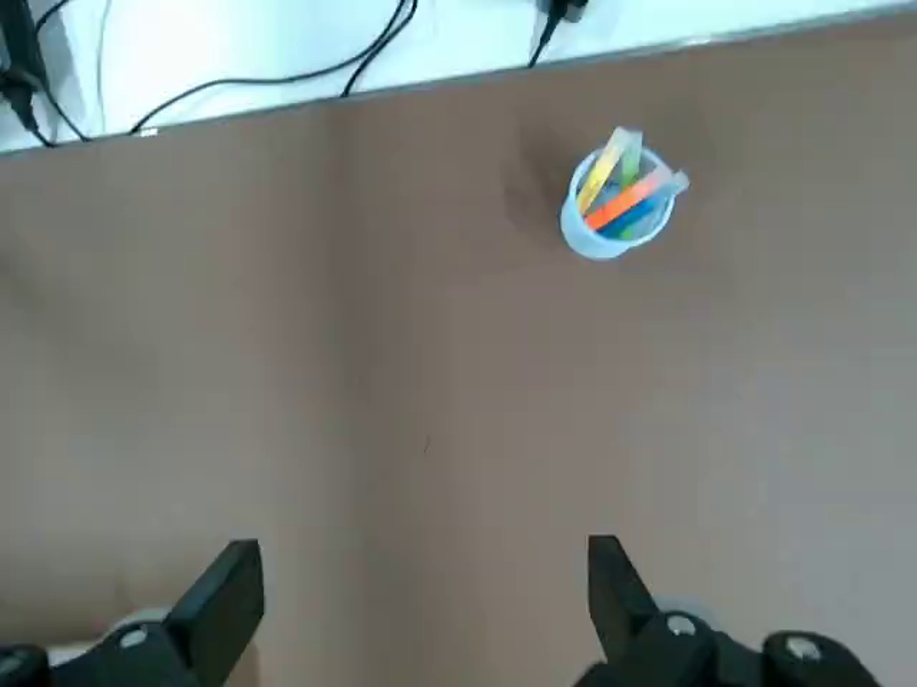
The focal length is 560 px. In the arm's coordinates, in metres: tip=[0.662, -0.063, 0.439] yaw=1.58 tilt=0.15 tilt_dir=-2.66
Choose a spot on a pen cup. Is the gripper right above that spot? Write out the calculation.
Pen cup: pixel (618, 209)
Going straight down, the gripper lands at: (481, 403)
Error right in the image: about 0.129 m
Error up in the image: about 0.184 m
Image right, in the arm's axes = (cos(yaw), sin(yaw)) = (cos(1.58), sin(1.58)) = (-0.009, 1.000)
Image up, in the arm's axes = (-sin(yaw), cos(yaw)) = (-1.000, -0.009)
Move = error right * image right + error up * image up = 0.129 * (-0.009, 1.000) + 0.184 * (-1.000, -0.009) = (-0.185, 0.127) m
Target = tip + move = (0.662, -0.063) + (-0.185, 0.127) = (0.477, 0.064) m
Length of the move = sqrt((-0.185)^2 + 0.127^2) = 0.224 m
Lined up (within 0.02 m)? 0.224 >= 0.02, so no
